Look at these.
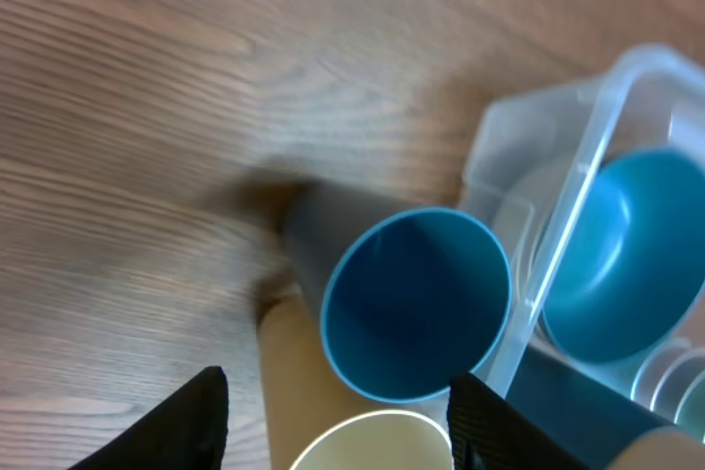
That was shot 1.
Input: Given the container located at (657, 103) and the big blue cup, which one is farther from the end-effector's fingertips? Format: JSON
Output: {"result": "container"}
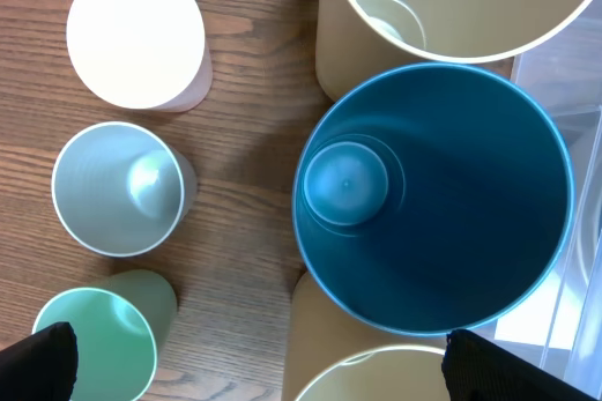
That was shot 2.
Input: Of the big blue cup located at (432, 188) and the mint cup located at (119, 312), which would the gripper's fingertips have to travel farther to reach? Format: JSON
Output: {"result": "mint cup"}
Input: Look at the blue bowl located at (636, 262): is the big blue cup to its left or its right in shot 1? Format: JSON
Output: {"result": "left"}
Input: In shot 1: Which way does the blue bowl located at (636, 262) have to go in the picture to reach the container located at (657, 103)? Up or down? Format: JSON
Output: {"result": "up"}
